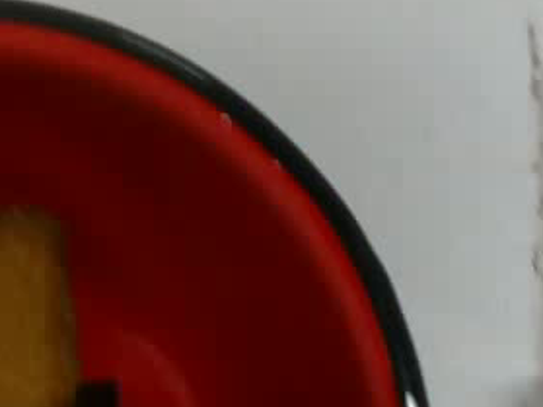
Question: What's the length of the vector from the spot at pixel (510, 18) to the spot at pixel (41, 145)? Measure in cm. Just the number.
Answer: 10.0

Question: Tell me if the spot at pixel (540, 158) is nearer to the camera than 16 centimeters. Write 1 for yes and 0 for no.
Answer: 0

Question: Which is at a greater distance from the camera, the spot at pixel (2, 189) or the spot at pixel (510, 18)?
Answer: spot at pixel (510, 18)

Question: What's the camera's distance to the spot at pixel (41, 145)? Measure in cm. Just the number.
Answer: 20.2

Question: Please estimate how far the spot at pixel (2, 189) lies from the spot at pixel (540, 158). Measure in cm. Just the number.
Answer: 10.5

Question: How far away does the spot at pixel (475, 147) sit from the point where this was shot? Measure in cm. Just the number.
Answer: 23.9

